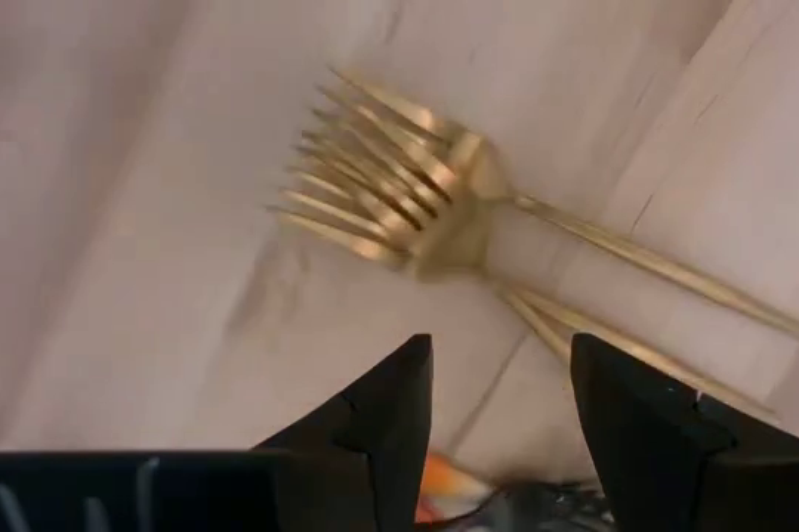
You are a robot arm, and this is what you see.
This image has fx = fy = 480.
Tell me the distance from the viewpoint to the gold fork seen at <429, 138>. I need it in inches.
5.7
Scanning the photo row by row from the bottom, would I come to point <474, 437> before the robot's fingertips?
yes
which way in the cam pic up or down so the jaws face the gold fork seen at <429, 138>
up
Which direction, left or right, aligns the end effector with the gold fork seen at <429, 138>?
left
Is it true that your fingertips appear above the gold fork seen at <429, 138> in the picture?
no
